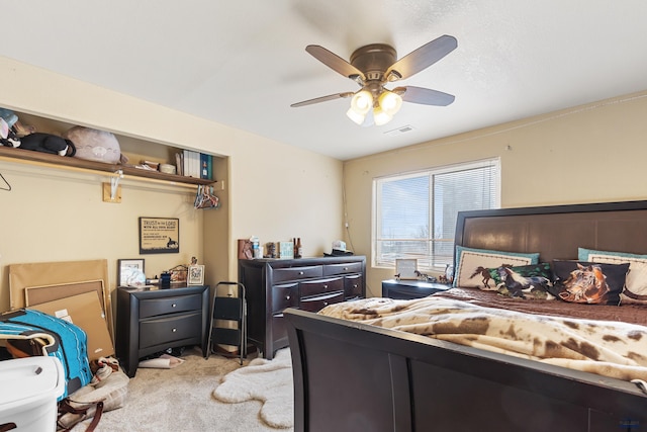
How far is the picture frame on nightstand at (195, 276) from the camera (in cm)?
333.2
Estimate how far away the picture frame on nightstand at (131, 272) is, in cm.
309.6
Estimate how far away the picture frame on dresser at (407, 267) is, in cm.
379.5
